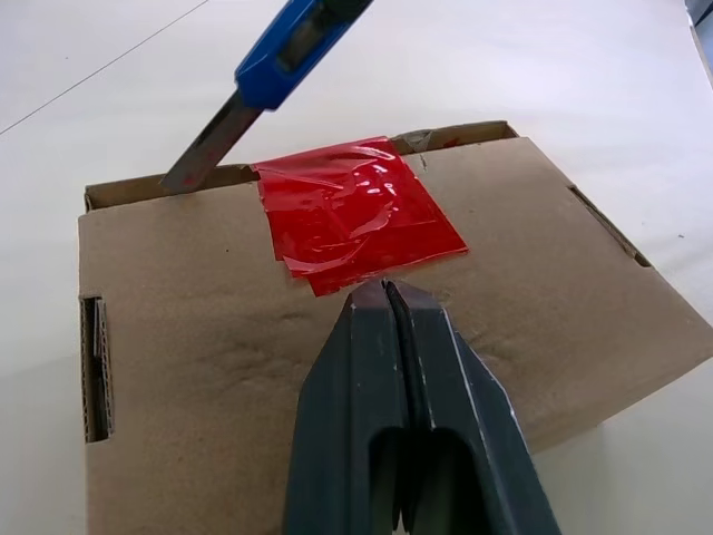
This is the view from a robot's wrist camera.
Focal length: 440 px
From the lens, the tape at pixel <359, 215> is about 132 millimetres away.
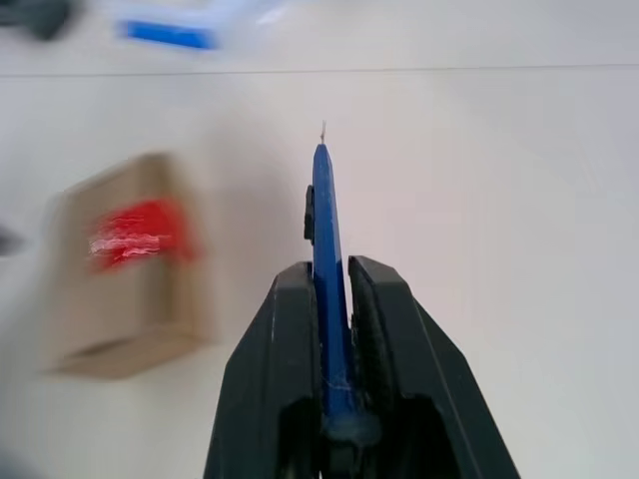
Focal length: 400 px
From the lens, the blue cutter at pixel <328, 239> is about 95 millimetres away.
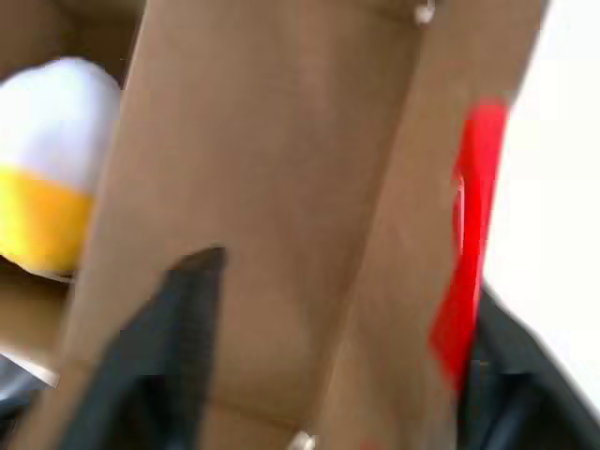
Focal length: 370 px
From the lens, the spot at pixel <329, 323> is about 119 millimetres away.
